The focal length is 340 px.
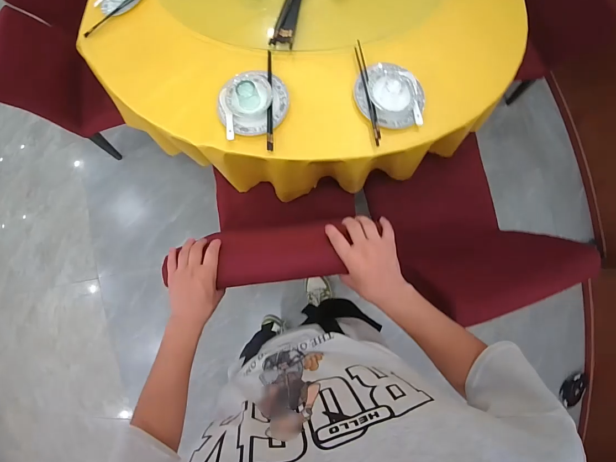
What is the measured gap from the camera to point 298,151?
2.498 ft

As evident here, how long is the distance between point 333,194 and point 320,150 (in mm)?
294

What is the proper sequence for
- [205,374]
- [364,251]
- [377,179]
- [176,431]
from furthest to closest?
1. [205,374]
2. [377,179]
3. [364,251]
4. [176,431]

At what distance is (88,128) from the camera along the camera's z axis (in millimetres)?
1213

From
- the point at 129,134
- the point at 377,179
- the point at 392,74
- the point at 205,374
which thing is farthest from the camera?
the point at 129,134

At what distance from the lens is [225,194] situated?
1.062 meters

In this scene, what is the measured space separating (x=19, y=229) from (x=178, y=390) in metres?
2.019

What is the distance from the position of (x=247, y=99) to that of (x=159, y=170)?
1.040 metres

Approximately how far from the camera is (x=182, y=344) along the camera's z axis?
45.5 centimetres

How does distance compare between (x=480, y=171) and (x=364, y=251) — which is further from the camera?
(x=480, y=171)

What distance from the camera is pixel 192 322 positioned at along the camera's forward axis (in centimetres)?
48.4

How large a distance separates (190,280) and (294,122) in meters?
0.441

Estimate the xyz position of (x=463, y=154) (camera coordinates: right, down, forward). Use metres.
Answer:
(0.527, -0.246, 1.037)

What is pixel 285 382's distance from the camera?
357mm

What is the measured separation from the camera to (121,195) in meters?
1.580

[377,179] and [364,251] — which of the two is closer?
[364,251]

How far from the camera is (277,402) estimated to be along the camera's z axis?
318 mm

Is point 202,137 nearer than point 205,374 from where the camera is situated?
Yes

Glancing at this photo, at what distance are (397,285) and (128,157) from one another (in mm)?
1608

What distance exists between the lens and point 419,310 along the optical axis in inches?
18.57

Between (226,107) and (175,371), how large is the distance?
1.920 ft

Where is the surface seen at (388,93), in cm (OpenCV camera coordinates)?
(19.5, -31.7, 73.8)

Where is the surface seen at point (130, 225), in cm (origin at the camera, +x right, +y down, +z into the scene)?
(-90.1, -2.2, 156.9)
